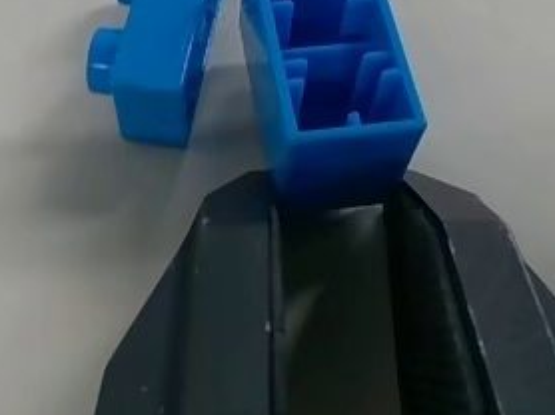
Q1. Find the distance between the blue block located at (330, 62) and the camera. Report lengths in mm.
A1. 97

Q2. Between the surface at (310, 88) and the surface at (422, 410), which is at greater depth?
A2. surface at (310, 88)

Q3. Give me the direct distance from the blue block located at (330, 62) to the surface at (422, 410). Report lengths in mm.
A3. 43

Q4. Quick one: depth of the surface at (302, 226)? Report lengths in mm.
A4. 103

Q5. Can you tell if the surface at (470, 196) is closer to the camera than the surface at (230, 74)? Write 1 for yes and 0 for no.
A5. 1

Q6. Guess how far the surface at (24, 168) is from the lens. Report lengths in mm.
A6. 106

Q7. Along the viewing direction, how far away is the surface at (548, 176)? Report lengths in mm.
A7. 106

